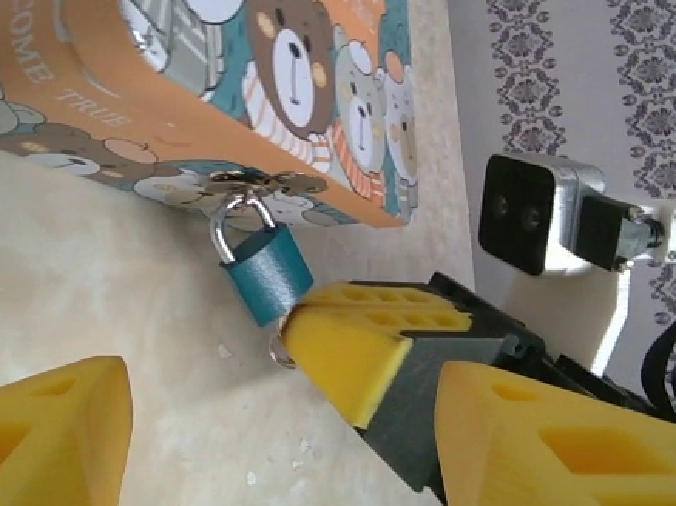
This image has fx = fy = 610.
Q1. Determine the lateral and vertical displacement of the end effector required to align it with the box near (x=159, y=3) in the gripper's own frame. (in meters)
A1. 0.02 meters left, 0.05 meters up

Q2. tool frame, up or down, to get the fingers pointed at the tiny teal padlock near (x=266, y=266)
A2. Down

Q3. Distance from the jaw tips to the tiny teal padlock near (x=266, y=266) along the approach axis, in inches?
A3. 3 inches

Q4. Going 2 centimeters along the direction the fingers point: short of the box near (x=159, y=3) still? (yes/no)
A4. Yes

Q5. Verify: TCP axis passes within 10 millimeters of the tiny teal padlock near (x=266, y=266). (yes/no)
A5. No

